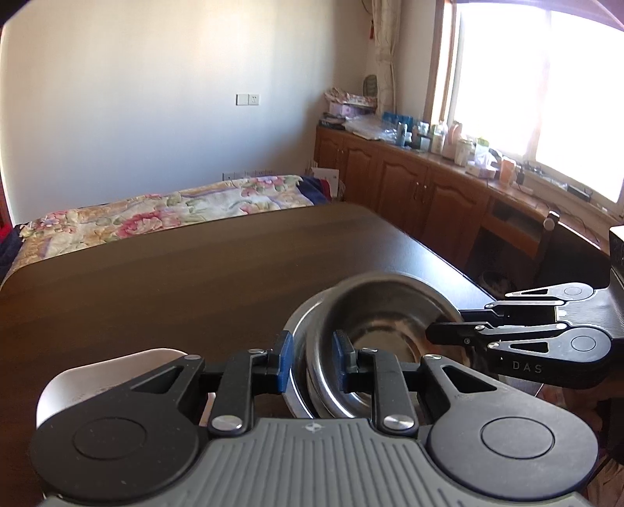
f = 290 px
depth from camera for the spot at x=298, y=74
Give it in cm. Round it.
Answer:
181 cm or so.
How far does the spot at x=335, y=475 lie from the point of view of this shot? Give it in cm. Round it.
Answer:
Approximately 5 cm.
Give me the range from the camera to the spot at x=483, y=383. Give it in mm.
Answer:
It's 75 mm away.
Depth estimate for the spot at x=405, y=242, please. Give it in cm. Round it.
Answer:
Roughly 46 cm from the viewpoint.
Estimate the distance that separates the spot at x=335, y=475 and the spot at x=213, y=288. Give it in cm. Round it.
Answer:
29 cm or so.
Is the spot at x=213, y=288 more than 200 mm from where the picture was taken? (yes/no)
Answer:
yes
